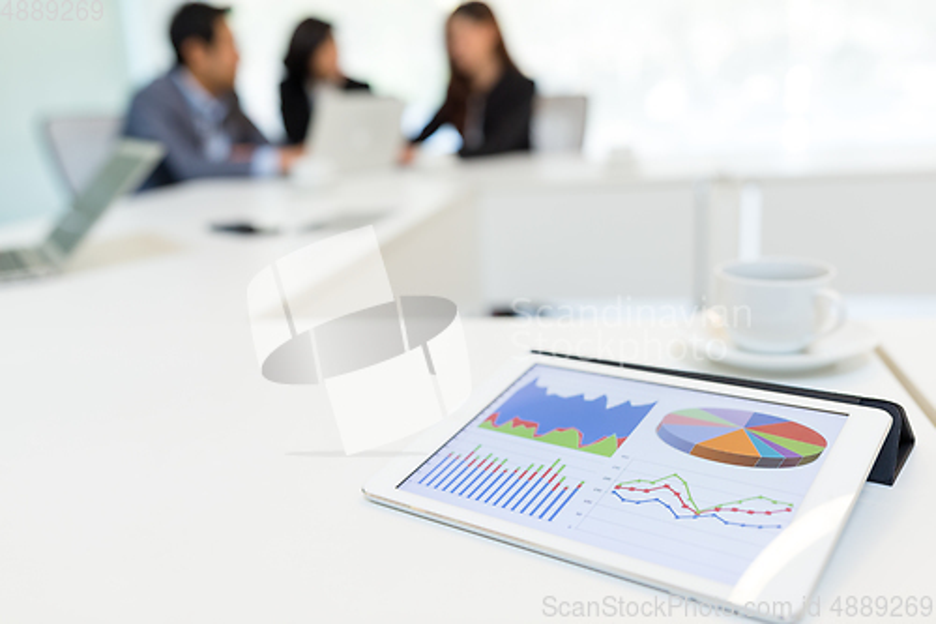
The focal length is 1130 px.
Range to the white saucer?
Roughly 78 cm from the viewpoint.
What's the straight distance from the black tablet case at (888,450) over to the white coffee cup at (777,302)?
I get 19 cm.
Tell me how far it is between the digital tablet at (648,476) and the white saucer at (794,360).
Around 21 cm, point to point.
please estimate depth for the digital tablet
Estimated at 63 cm.
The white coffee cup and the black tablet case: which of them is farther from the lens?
The white coffee cup is the more distant one.
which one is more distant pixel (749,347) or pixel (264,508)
Farther: pixel (749,347)
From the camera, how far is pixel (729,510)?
The camera is 59 cm from pixel (729,510).
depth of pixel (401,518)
It's roughly 62 cm from the lens.
